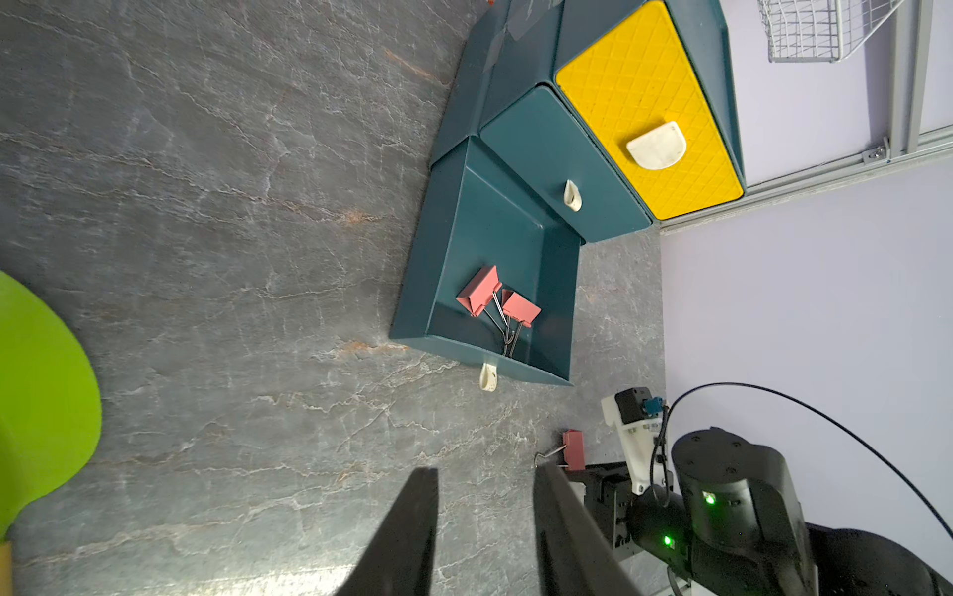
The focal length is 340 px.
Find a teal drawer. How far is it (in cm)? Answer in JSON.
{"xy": [534, 135], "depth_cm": 27.0}
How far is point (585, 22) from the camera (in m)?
0.219
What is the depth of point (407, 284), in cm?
28.8
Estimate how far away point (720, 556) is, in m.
0.238
